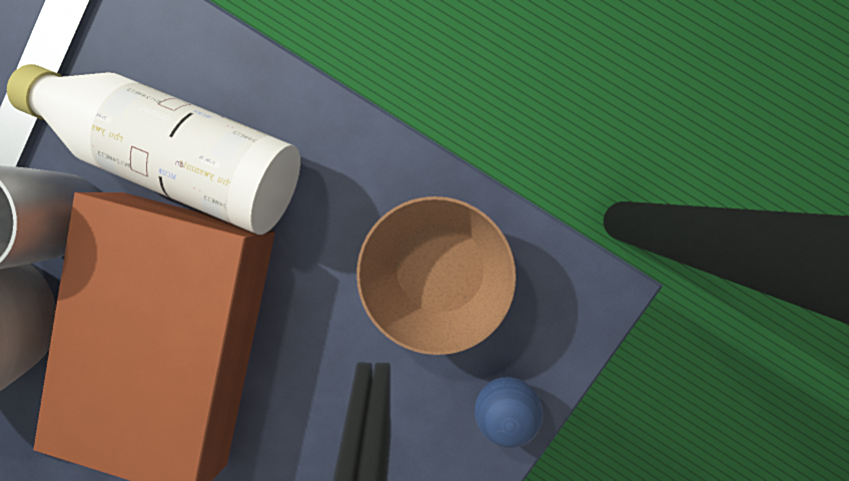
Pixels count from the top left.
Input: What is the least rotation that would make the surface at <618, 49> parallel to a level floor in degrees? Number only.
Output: 0
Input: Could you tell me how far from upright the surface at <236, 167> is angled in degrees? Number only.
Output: 75
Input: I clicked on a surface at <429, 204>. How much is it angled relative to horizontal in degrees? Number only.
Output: 68
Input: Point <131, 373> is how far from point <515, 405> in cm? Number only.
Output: 22.5
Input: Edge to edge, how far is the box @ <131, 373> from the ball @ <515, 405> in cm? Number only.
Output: 14.9
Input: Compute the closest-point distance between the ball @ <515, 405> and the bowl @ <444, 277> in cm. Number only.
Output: 3.1
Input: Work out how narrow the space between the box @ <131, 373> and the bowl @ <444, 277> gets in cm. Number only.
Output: 6.4
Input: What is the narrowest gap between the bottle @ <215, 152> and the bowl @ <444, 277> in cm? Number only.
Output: 6.0
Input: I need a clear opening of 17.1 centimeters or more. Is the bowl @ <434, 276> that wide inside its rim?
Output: No.
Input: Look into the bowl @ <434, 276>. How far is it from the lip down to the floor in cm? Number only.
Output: 3.1
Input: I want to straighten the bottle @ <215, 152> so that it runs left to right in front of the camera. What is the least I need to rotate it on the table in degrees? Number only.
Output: 22
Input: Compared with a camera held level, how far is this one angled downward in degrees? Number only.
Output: 81
